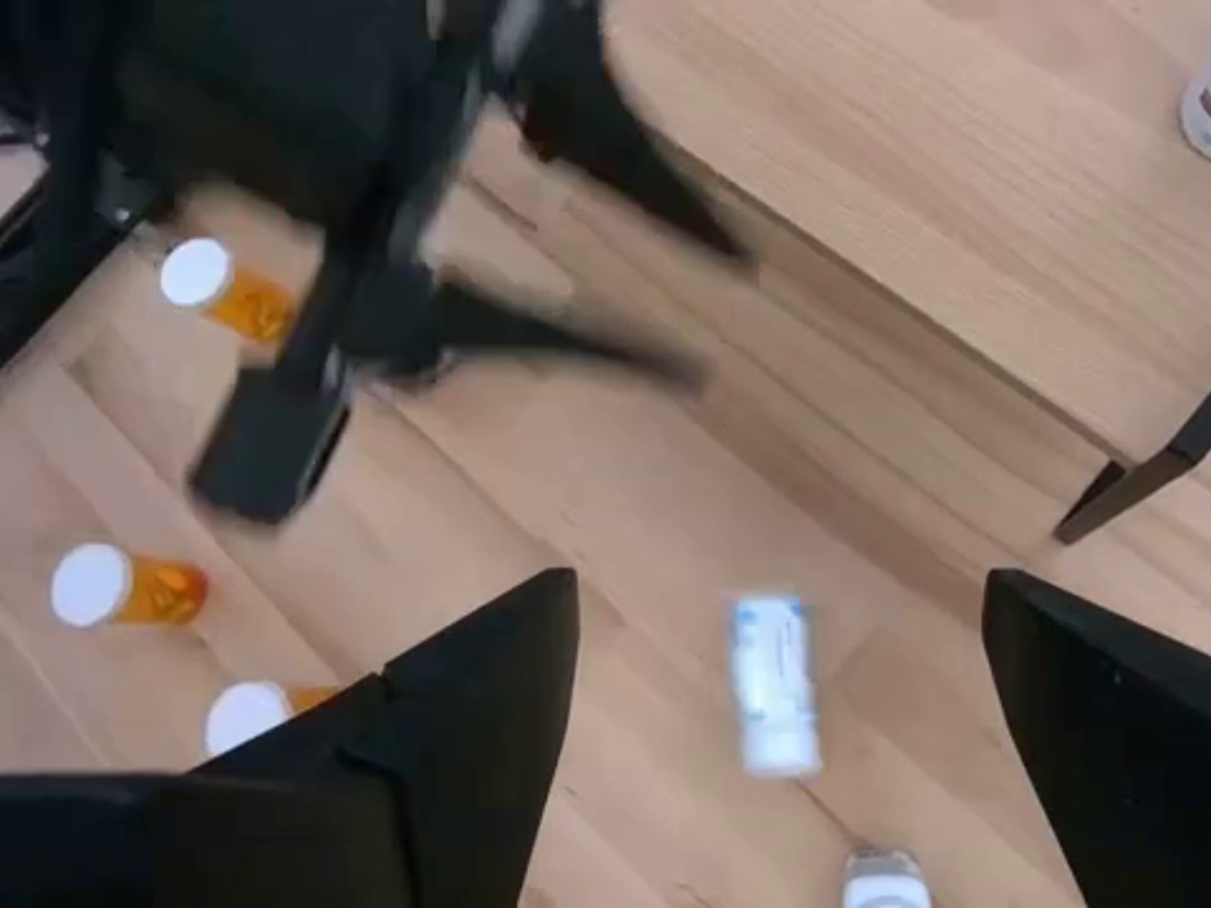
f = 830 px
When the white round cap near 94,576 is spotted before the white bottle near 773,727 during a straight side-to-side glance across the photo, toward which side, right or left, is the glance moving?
right
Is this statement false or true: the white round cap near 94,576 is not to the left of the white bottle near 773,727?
false
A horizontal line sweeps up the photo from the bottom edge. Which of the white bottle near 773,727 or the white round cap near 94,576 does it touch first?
the white bottle
